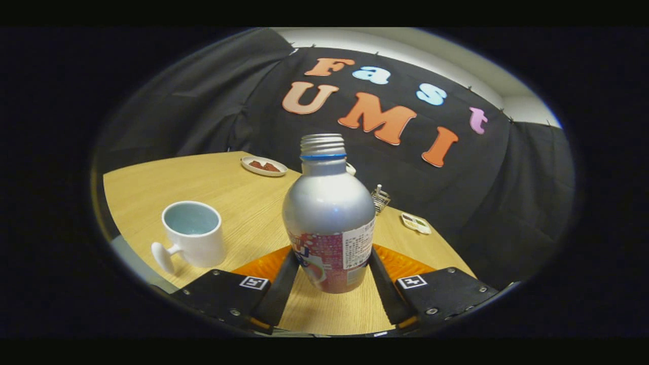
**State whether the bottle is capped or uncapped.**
Uncapped

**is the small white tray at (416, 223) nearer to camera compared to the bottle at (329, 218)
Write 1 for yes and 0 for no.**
0

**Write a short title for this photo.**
Gripper at a silver bottle

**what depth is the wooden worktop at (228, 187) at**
The wooden worktop at (228, 187) has a depth from the camera of 422 millimetres.

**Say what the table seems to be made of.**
The table seems to be made of light-coloured wood.

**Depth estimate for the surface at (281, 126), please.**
Looking through the camera, the surface at (281, 126) is about 915 millimetres away.

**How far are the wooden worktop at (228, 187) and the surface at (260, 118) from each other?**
A straight line from the wooden worktop at (228, 187) to the surface at (260, 118) would be 746 millimetres long.

